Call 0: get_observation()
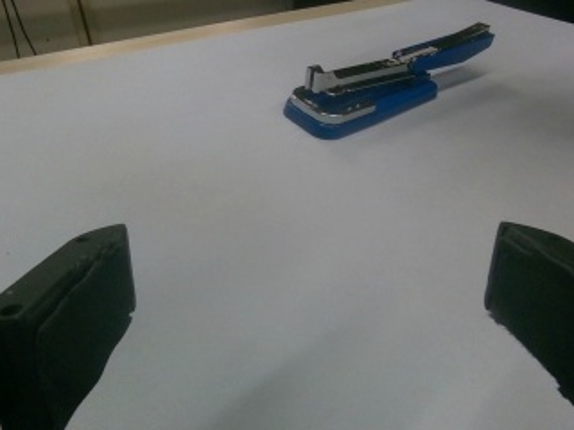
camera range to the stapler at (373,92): 0.302 m
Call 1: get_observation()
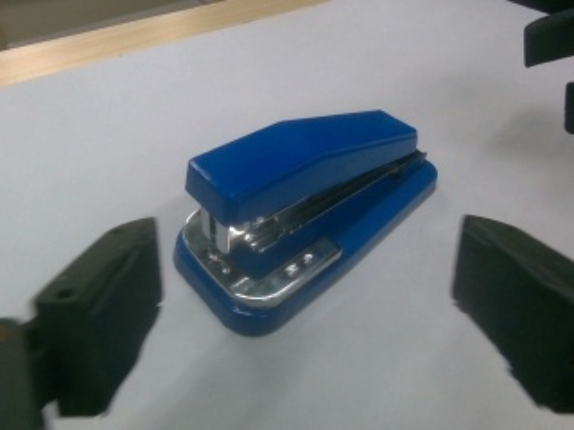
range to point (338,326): 0.149 m
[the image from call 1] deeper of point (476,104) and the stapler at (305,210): point (476,104)
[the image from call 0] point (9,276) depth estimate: 0.175 m
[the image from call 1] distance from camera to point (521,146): 0.246 m
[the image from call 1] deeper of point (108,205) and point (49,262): point (108,205)
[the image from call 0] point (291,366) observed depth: 0.155 m
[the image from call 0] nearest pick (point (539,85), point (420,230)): point (420,230)
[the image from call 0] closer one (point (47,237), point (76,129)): point (47,237)
